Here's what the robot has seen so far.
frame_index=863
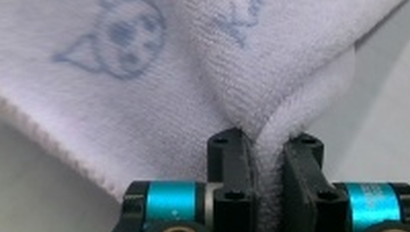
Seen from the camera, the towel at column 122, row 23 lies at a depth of 5 inches.
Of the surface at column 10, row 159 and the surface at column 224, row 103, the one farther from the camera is the surface at column 10, row 159.
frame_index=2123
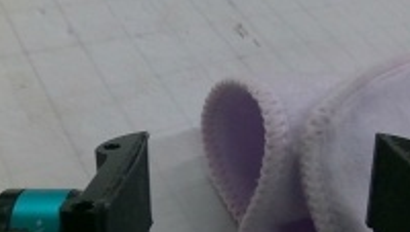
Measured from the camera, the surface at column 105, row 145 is 4 inches away.
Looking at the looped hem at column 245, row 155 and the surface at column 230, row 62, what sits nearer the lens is the looped hem at column 245, row 155.
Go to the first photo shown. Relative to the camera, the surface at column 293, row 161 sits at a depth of 4 inches.
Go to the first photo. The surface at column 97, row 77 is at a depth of 5 inches.
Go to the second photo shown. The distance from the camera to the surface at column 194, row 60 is 7 inches.
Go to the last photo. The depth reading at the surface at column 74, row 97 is 6 inches.
